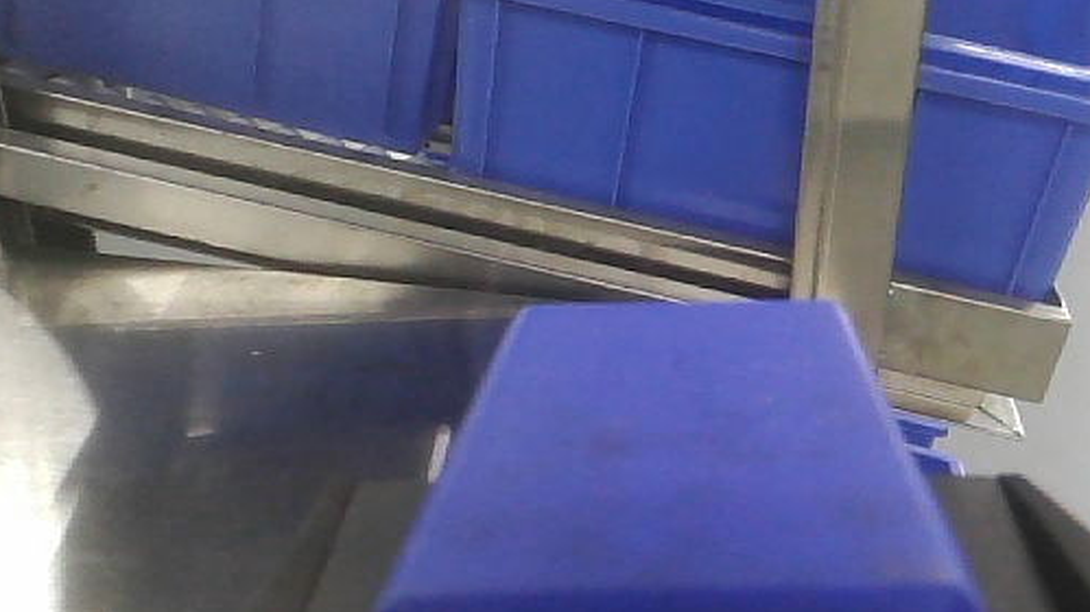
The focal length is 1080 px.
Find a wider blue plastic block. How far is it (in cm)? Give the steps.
Location: (680, 593)
Opposite edges: (400, 559), (962, 559)
Span in pixels = 962 - 400 = 562 px
Actual span ≈ 3.9 cm
Depth = focal length · actual span / span in pixels = 1080 · 3.9 / 562 = 7.5 cm
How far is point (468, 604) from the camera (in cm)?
7.3
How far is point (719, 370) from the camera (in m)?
0.104
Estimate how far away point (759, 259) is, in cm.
74.7
